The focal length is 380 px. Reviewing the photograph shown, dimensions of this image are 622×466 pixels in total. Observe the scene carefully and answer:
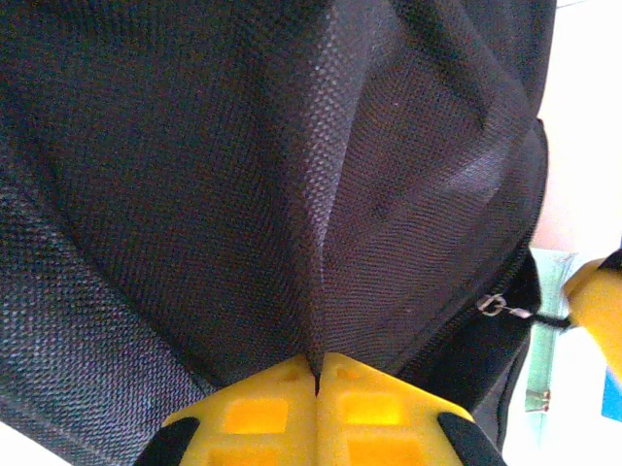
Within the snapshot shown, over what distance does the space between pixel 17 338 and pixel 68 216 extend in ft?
0.090

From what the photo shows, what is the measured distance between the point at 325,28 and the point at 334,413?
3.02 inches

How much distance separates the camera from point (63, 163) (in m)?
0.084

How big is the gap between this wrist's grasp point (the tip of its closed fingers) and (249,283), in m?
0.030

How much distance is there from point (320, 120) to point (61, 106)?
0.056 meters

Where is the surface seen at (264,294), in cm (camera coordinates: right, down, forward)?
(-1.3, 1.8, 10.6)

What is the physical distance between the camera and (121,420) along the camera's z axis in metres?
0.096

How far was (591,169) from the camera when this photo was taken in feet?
1.946

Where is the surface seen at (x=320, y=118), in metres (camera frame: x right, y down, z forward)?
(0.002, -0.026, 0.090)

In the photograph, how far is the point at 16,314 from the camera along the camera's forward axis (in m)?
0.078

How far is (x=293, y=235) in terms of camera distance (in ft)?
0.323

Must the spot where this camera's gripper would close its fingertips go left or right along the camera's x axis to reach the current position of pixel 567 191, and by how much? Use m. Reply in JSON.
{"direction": "right", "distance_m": 0.412}

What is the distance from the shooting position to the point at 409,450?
59mm

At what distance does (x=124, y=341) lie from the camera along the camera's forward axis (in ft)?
0.310

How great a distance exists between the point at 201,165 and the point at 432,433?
7.5cm

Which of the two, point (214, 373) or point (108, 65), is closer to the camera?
point (108, 65)

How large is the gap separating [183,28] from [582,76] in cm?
71.4

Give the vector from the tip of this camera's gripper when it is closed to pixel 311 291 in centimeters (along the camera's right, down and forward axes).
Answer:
(-0.2, -1.9, 0.7)

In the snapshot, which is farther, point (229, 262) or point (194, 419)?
point (229, 262)

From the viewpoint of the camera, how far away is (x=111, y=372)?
0.303 ft

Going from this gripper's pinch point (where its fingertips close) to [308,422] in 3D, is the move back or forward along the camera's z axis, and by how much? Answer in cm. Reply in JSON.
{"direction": "back", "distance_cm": 3.1}

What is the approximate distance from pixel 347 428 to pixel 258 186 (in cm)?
6.0

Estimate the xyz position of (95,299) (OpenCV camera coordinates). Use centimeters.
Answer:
(-5.1, 1.6, 8.9)

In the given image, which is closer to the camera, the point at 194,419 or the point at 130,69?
the point at 194,419

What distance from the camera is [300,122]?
0.089 metres

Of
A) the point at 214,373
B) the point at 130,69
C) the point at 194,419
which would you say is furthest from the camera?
the point at 214,373

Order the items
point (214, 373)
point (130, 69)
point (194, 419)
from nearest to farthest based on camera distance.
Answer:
point (194, 419) < point (130, 69) < point (214, 373)
